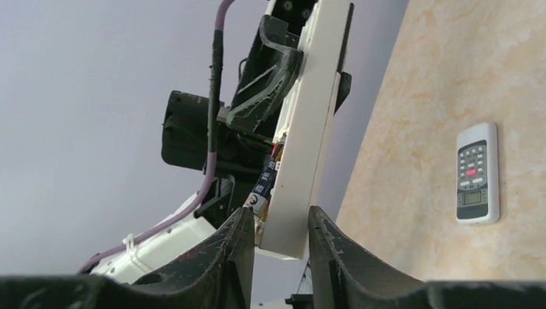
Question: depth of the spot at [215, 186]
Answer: 0.360 m

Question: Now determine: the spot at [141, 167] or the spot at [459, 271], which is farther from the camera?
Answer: the spot at [141, 167]

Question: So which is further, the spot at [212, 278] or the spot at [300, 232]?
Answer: the spot at [300, 232]

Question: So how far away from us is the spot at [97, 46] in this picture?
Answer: 0.661 m

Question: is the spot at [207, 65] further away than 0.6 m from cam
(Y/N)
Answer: Y

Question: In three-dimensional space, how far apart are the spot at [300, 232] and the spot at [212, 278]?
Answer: 0.072 m

